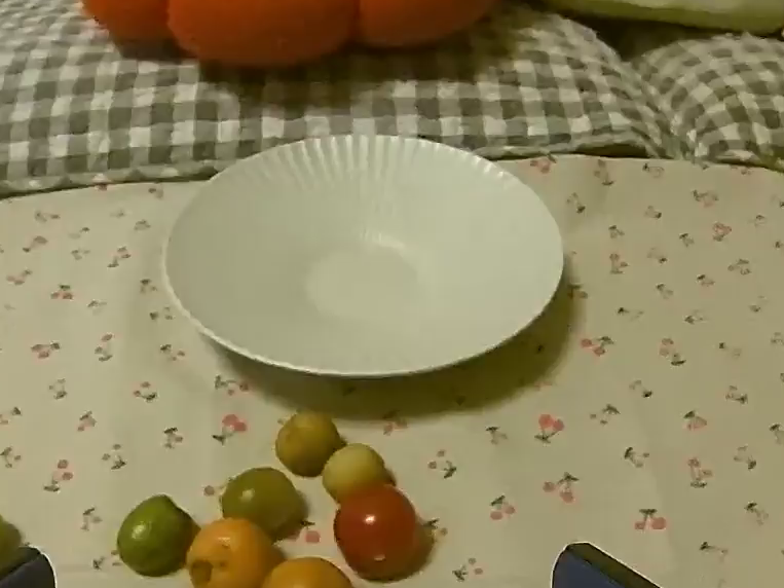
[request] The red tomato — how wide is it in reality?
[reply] For the red tomato, the width is 32 mm.
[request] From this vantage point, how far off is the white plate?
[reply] From where the picture was taken, the white plate is about 450 mm away.
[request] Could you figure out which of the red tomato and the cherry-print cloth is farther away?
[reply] Depth comparison of the red tomato and the cherry-print cloth: the farther is the cherry-print cloth.
